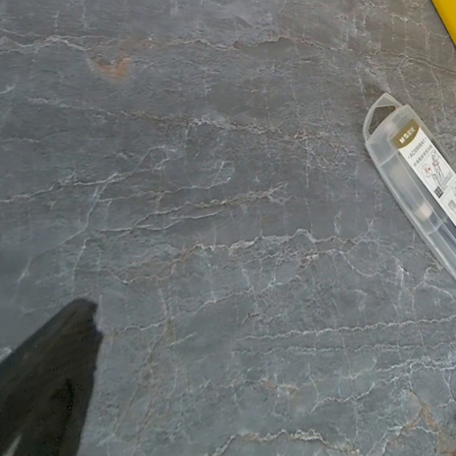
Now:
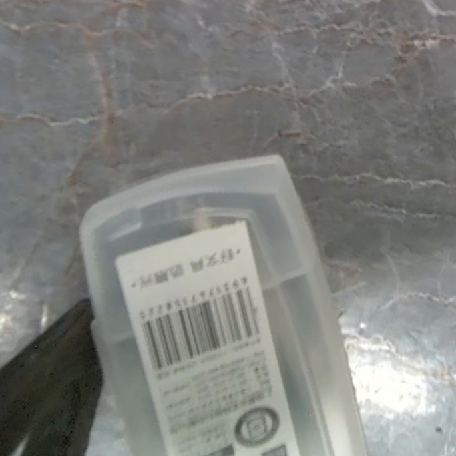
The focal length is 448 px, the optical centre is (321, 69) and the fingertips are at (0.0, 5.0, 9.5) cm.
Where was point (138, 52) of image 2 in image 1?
[181, 284]
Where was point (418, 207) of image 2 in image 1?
[321, 345]
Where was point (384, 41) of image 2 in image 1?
[293, 259]
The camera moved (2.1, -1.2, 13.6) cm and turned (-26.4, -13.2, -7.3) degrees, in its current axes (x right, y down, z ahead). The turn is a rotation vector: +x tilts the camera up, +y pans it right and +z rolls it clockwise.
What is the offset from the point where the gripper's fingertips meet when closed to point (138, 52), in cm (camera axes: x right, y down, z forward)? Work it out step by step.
Match in image 1: (181, 284)
Lens distortion: small
Corrected for the turn = (181, 284) rotated by (26.4, 13.2, 7.3) degrees = (287, 48)
Disparity in x = 287 − 138 = 149 px
Pixels from centre = 287 − 321 = -34 px
Depth = (focal length × move right − pixels from centre × move ahead) ÷ disparity = (448 × 2.1 − (-34) × 13.6) ÷ 149 = (940.8 − (-462.4)) ÷ 149 = 1403.2 ÷ 149 = 9.4 cm
Right of the camera = (x − centre x) × depth ÷ focal length = (138 − 321) × 9.4 ÷ 448 = -3.8 cm
Down from the camera = (y − centre y) × depth ÷ focal length = (52 − 69) × 9.4 ÷ 448 = -0.4 cm
Offset = (right, down, depth) − fingertips = (-3.8, -0.4, 9.4) − (0.0, 5.0, 9.5) = (-3.8, -5.4, -0.1) cm
Between the fingers? no
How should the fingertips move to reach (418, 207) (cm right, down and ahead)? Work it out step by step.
Match in image 1: (321, 345)
Lens distortion: small, but non-square pixels can throw off triangulation
Depth by eye ≈ 11.1 cm
Right of the camera ≈ 2.4 cm
Down from the camera ≈ 3.2 cm
Offset = (right, down, depth) − fingertips = (2.4, 3.2, 11.1) − (0.0, 5.0, 9.5) = (2.4, -1.8, 1.6) cm
Between the fingers? no
